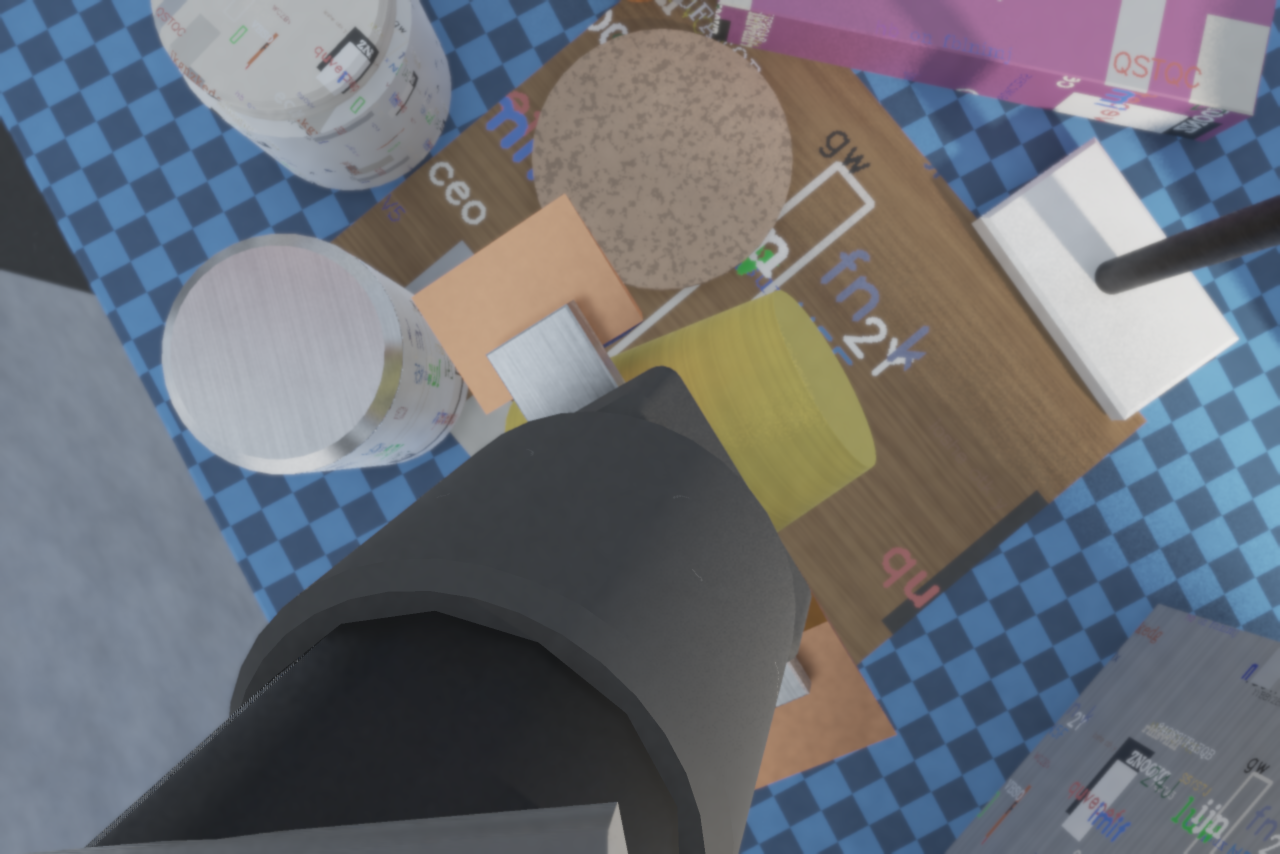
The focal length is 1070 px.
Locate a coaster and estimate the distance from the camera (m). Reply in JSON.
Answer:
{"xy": [666, 155], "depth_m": 0.409}

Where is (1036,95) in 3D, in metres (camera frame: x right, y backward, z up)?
(0.148, -0.402, 0.124)

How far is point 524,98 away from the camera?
413 mm

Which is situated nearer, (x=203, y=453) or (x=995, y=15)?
(x=995, y=15)

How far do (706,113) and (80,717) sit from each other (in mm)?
612

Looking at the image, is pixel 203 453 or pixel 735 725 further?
pixel 203 453

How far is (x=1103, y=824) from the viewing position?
341mm

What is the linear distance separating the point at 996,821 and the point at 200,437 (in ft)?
1.005

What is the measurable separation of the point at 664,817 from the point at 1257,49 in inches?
14.79

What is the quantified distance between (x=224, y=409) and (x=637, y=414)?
14.5 centimetres

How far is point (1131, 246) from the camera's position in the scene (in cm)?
39.8

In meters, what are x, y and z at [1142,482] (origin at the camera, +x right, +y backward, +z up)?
(0.193, -0.413, -0.021)

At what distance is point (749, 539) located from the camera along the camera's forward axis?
178mm

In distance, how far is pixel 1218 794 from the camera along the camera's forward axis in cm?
30.7

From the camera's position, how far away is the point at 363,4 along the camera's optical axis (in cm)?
31.7

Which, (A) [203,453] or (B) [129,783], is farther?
(B) [129,783]

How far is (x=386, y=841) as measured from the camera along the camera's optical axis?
0.268 feet

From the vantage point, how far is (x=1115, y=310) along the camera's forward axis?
39.8cm
